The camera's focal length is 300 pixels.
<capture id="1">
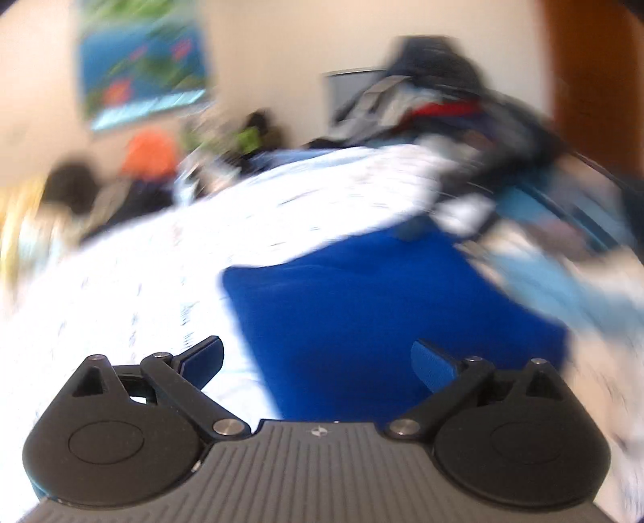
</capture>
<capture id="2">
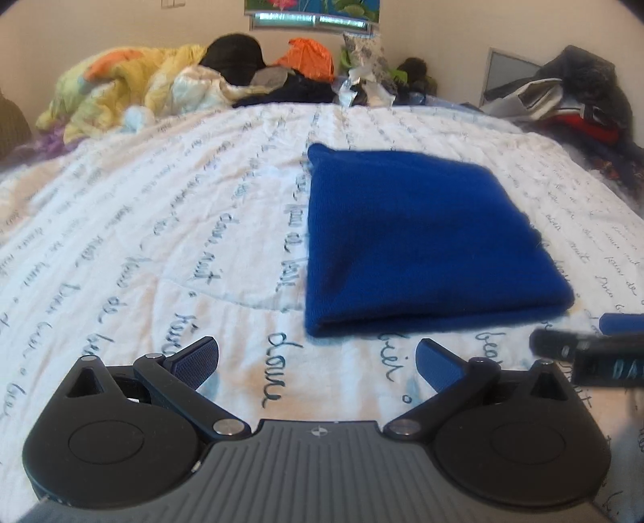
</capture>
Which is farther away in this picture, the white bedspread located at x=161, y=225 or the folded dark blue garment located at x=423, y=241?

The white bedspread, by depth.

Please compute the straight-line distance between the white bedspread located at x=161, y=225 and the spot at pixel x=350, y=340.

approx 8.3 in

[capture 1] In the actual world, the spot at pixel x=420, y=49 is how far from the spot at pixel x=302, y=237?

The distance is about 71.8 in.

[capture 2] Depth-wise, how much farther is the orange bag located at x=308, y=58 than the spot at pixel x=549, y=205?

It's 38.0 in farther away.

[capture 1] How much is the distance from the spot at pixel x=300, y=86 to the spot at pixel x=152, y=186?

Estimated: 85.5 in.

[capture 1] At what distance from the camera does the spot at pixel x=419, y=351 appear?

Its depth is about 5.0 in.

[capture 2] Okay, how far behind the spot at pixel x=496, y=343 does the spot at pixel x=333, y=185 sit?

That's about 3.7 in.

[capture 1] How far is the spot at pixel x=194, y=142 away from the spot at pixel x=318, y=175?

About 77.0 in.

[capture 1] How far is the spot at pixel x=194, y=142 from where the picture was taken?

Approximately 86.5 in.

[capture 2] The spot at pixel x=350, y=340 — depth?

6.8 in.

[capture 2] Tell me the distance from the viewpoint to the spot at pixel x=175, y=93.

About 26.6 in from the camera.

